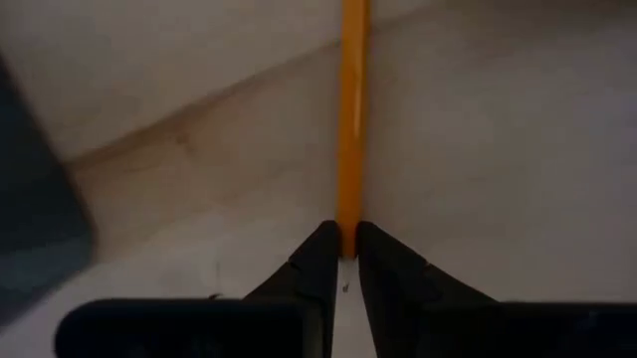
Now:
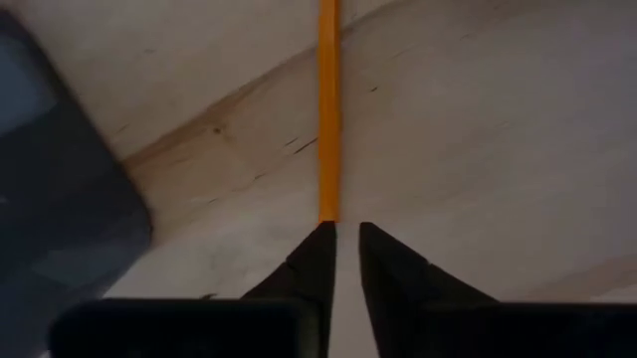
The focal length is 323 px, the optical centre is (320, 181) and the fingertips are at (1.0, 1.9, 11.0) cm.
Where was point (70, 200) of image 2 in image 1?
out of view
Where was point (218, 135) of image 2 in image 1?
[180, 145]
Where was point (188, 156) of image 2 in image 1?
[143, 165]
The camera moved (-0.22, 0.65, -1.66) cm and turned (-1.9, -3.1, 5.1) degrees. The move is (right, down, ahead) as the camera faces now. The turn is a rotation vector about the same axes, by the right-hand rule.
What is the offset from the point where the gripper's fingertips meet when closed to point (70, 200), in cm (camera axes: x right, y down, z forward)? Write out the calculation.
Same point in image 1: out of view, so can't triangulate
Depth by eye ≈ 13.8 cm
Right of the camera = (x - centre x) · depth / focal length = (70 - 320) · 13.8 / 323 = -10.7 cm
Down from the camera = (y - centre y) · depth / focal length = (200 - 181) · 13.8 / 323 = 0.8 cm
Offset = (right, down, depth) - fingertips = (-10.7, 0.8, 13.8) - (1.0, 1.9, 11.0) = (-11.7, -1.1, 2.8) cm
Between the fingers? no
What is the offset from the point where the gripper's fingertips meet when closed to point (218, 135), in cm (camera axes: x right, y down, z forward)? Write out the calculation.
Same point in image 1: (180, 145)
Lens distortion: small
With the camera's turn undone = (180, 145) rotated by (1.9, 3.1, -5.1) degrees = (197, 147)
Disparity in x = 197 - 218 = -21 px
Pixels from centre = 197 - 320 = -123 px
Depth = (focal length · move right - pixels from centre · move ahead) / disparity = (323 · (-0.22) - (-123) · (-1.66)) / (-21) = (-71.06 - 204.18) / (-21) = -275.24 / (-21) = 13.1 cm
Right of the camera = (x - centre x) · depth / focal length = (218 - 320) · 13.1 / 323 = -4.1 cm
Down from the camera = (y - centre y) · depth / focal length = (135 - 181) · 13.1 / 323 = -1.9 cm
Offset = (right, down, depth) - fingertips = (-4.1, -1.9, 13.1) - (1.0, 1.9, 11.0) = (-5.1, -3.8, 2.1) cm
Between the fingers? no
